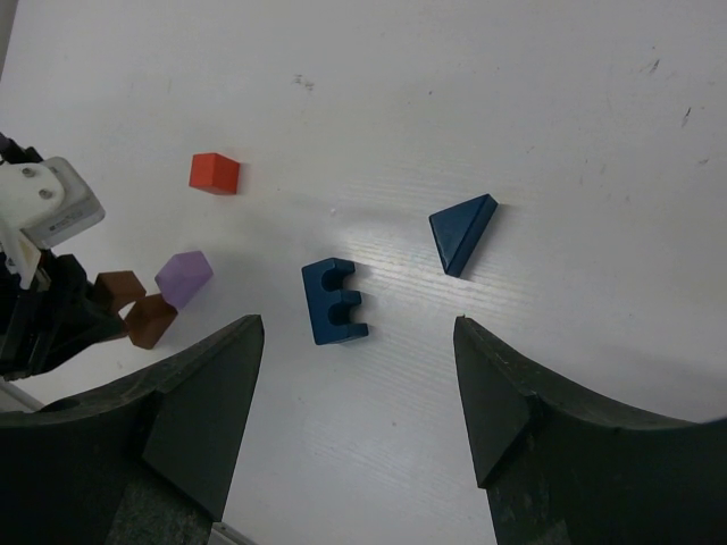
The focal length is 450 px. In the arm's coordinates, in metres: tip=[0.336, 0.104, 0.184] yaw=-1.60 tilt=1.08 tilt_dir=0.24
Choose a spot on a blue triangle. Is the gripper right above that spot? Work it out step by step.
Blue triangle: pixel (458, 226)
Going straight down, the gripper lands at: (480, 331)
Error right in the image ~ -0.004 m
Error up in the image ~ 0.065 m
Image right, in the arm's axes = (cos(yaw), sin(yaw)) = (cos(-1.60), sin(-1.60)) = (-0.029, -1.000)
Image up, in the arm's axes = (-sin(yaw), cos(yaw)) = (1.000, -0.029)
Move = error right * image right + error up * image up = -0.004 * (-0.029, -1.000) + 0.065 * (1.000, -0.029) = (0.065, 0.002) m
New position = tip + move = (0.336, 0.104) + (0.065, 0.002) = (0.401, 0.106) m
Distance to move = sqrt(0.065**2 + 0.002**2) = 0.065 m
Lined up (within 0.02 m)? 0.065 >= 0.02, so no
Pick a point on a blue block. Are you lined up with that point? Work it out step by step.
Blue block: pixel (332, 301)
Going straight down, the gripper lands at: (480, 331)
Error right in the image ~ -0.097 m
Error up in the image ~ 0.021 m
Image right, in the arm's axes = (cos(yaw), sin(yaw)) = (cos(-1.60), sin(-1.60)) = (-0.029, -1.000)
Image up, in the arm's axes = (-sin(yaw), cos(yaw)) = (1.000, -0.029)
Move = error right * image right + error up * image up = -0.097 * (-0.029, -1.000) + 0.021 * (1.000, -0.029) = (0.024, 0.096) m
New position = tip + move = (0.336, 0.104) + (0.024, 0.096) = (0.360, 0.200) m
Distance to move = sqrt(0.024**2 + 0.096**2) = 0.099 m
Lined up (within 0.02 m)? 0.099 >= 0.02, so no
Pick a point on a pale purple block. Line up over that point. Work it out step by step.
Pale purple block: pixel (185, 273)
Going straight down, the gripper lands at: (480, 331)
Error right in the image ~ -0.254 m
Error up in the image ~ 0.052 m
Image right, in the arm's axes = (cos(yaw), sin(yaw)) = (cos(-1.60), sin(-1.60)) = (-0.029, -1.000)
Image up, in the arm's axes = (-sin(yaw), cos(yaw)) = (1.000, -0.029)
Move = error right * image right + error up * image up = -0.254 * (-0.029, -1.000) + 0.052 * (1.000, -0.029) = (0.059, 0.252) m
New position = tip + move = (0.336, 0.104) + (0.059, 0.252) = (0.395, 0.356) m
Distance to move = sqrt(0.059**2 + 0.252**2) = 0.259 m
Lined up to begin with (within 0.02 m)? 0.259 >= 0.02, so no
